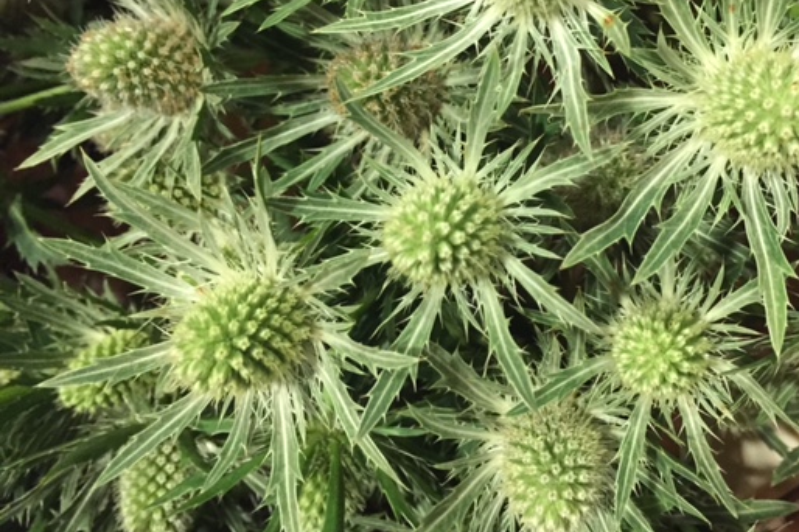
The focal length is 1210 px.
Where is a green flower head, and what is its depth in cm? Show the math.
Location: (243, 338)
Edges: (174, 367), (310, 308)
Size in pixels = √((310 − 174)² + (367 − 308)²) = 148 px
Physical size ≈ 2.6 cm
Depth = focal length × physical size / size in pixels = 1210 × 2.6 / 148 = 21.3 cm
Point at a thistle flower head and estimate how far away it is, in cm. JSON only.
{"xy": [768, 111], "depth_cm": 19.9}
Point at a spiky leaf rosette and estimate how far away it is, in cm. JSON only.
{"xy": [767, 108], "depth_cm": 20.0}
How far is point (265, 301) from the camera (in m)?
0.218
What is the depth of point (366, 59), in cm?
22.8
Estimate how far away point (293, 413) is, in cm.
22.4
